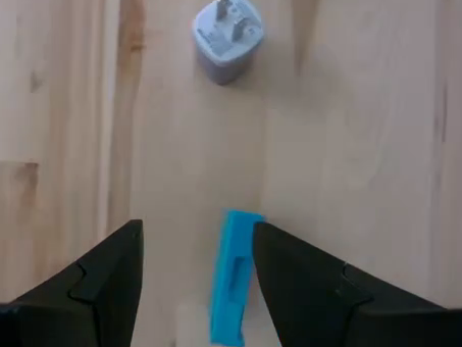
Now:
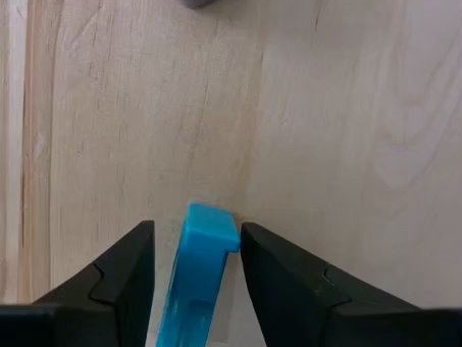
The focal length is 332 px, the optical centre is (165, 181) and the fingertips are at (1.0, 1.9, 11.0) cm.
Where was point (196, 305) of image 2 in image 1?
[238, 261]
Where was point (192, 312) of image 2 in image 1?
[236, 266]
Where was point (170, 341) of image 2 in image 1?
[225, 279]
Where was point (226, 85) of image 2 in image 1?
[244, 131]
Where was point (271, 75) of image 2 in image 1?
[272, 124]
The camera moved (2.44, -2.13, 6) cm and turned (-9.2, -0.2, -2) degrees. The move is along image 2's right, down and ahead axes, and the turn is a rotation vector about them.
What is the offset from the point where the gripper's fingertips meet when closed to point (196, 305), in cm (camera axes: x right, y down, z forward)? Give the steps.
Same point in image 1: (238, 261)
Lens distortion: small
Corrected for the turn = (238, 261) rotated by (9.2, 0.2, 2) degrees = (235, 209)
Disparity in y = 209 - 305 = -96 px
Pixels from centre = 209 - 181 = 28 px
Depth = (focal length * move down - pixels from centre * move ahead) / disparity = (332 * (-2.13) - 28 * 6) / (-96) = (-707.16 - 168) / (-96) = -875.16 / (-96) = 9.1 cm
Right of the camera = (x - centre x) * depth / focal length = (196 - 165) * 9.1 / 332 = 0.8 cm
Down from the camera = (y - centre y) * depth / focal length = (305 - 181) * 9.1 / 332 = 3.4 cm
From the fingertips = (right, down, depth) - fingertips = (0.8, 3.4, 9.1) - (1.0, 1.9, 11.0) = (-0.2, 1.5, -1.9) cm
Between the fingers? yes
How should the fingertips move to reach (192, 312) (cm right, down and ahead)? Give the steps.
Same point in image 1: (236, 266)
Lens distortion: small
Corrected for the turn = (236, 266) rotated by (9.2, 0.2, 2) degrees = (233, 213)
Disparity in y = 213 - 312 = -99 px
Pixels from centre = 213 - 181 = 32 px
Depth = (focal length * move down - pixels from centre * move ahead) / disparity = (332 * (-2.13) - 32 * 6) / (-99) = (-707.16 - 192) / (-99) = -899.16 / (-99) = 9.1 cm
Right of the camera = (x - centre x) * depth / focal length = (192 - 165) * 9.1 / 332 = 0.7 cm
Down from the camera = (y - centre y) * depth / focal length = (312 - 181) * 9.1 / 332 = 3.6 cm
From the fingertips = (right, down, depth) - fingertips = (0.7, 3.6, 9.1) - (1.0, 1.9, 11.0) = (-0.3, 1.7, -1.9) cm
Between the fingers? yes
